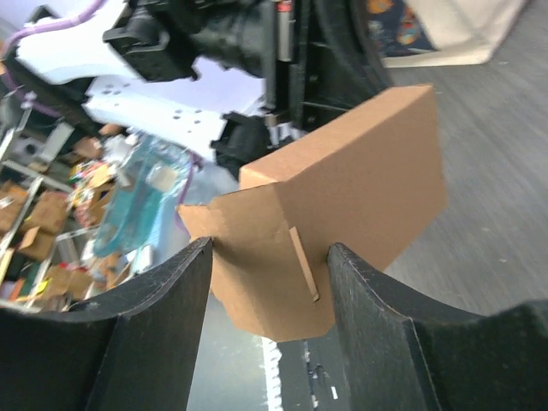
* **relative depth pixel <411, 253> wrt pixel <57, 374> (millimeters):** 316
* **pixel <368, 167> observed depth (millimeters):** 156
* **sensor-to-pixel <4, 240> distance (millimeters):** 2649
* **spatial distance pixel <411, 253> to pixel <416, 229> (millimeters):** 187
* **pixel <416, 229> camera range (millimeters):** 195
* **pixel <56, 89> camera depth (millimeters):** 440
